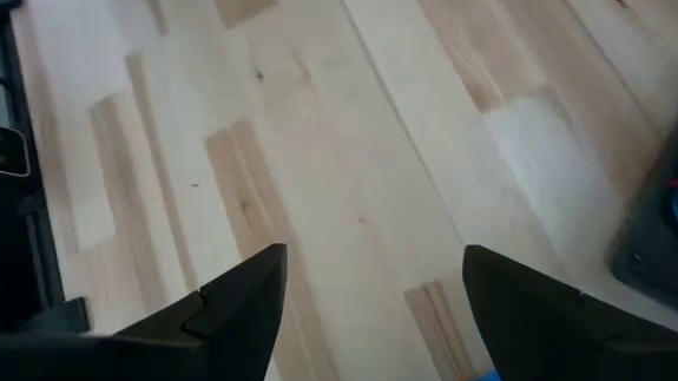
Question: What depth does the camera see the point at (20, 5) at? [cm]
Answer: 35.2 centimeters

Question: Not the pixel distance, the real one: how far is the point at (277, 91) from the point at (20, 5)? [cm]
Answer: 28.1 centimeters

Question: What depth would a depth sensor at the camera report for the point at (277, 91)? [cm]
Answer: 27.2 centimeters

